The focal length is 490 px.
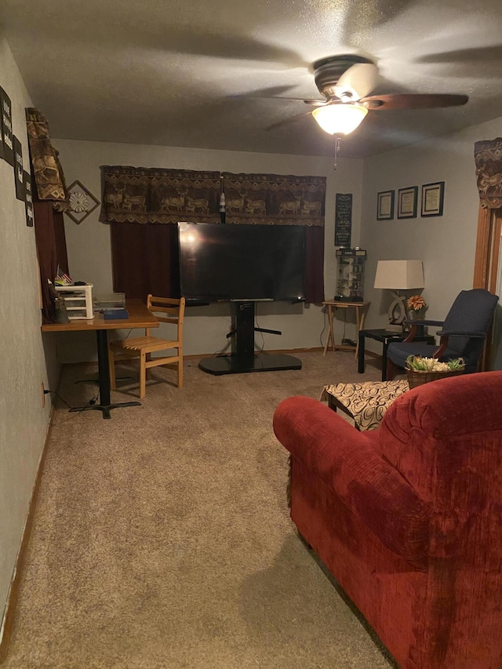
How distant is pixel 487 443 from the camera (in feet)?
3.99

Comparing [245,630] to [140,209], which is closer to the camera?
[245,630]

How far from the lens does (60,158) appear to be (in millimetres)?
4922

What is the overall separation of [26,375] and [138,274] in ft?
9.44

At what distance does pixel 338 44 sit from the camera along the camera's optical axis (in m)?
2.53

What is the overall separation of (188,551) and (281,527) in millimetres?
464

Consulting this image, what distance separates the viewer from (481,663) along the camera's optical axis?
1432 millimetres

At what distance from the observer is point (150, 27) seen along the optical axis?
7.64ft

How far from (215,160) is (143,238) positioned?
1170 mm

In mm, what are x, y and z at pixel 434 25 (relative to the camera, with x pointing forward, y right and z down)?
(2307, 869, -1466)

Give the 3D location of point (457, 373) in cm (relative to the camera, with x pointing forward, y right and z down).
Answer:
(293, 125, 24)

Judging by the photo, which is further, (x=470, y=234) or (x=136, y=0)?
(x=470, y=234)

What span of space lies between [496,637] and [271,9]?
99.1 inches

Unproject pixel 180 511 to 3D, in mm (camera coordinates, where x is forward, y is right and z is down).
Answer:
(2467, -360, 899)

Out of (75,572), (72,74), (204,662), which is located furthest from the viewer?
(72,74)

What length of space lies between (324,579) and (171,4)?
8.26ft

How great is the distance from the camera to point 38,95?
3359 millimetres

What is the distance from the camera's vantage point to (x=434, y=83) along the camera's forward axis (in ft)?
10.4

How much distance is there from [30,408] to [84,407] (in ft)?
4.18

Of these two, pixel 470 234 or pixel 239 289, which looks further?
pixel 239 289

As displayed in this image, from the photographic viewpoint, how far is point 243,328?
17.5 feet

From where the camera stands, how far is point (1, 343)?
1.94 meters

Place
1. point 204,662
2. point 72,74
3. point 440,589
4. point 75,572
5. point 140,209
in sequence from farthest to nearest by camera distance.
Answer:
point 140,209 → point 72,74 → point 75,572 → point 204,662 → point 440,589
